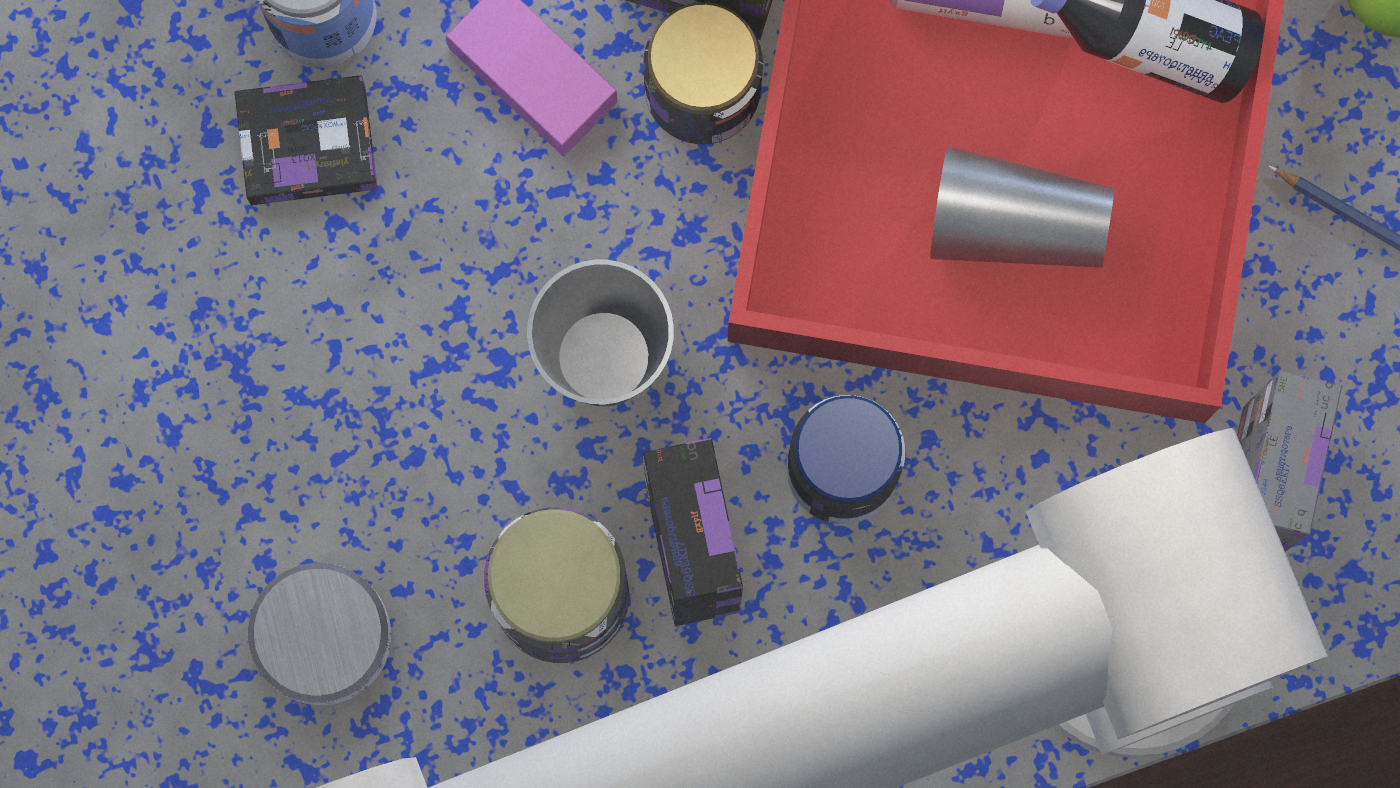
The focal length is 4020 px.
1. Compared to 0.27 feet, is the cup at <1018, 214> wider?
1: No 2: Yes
1: No
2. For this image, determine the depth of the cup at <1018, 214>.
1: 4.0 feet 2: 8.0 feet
2: 8.0 feet
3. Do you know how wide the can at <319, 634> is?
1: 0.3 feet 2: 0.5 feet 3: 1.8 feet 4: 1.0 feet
1: 0.3 feet
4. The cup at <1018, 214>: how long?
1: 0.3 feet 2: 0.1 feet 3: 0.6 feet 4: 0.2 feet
1: 0.3 feet
